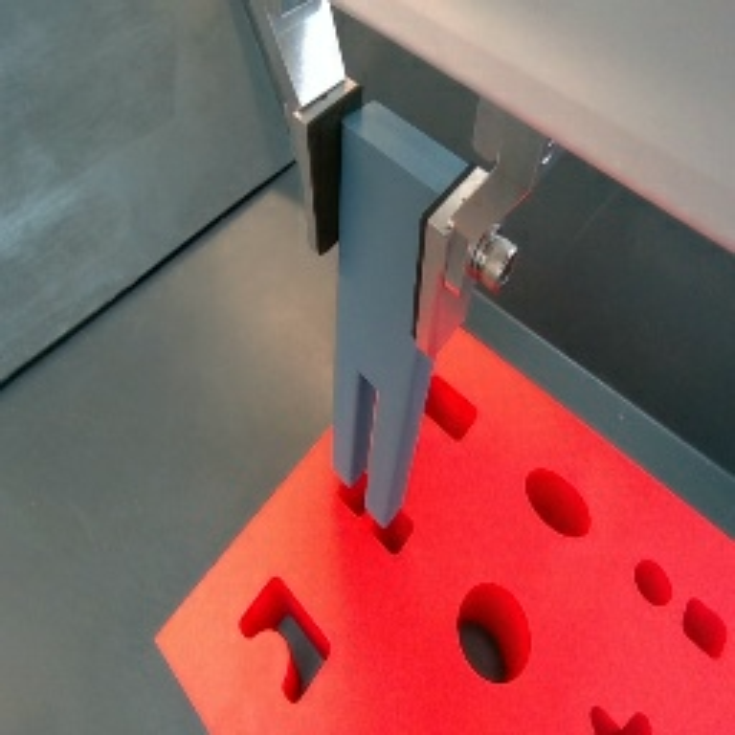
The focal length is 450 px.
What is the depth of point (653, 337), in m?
0.319
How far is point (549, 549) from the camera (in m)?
0.236
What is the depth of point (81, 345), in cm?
36.9
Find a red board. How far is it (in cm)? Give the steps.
Location: (610, 604)
Edge pixels: (239, 534), (724, 534)
Span in the image = 724 - 239 = 485 px
Actual span ≈ 26.2 cm
Depth = focal length * actual span / span in the image = 450 * 26.2 / 485 = 24.3 cm
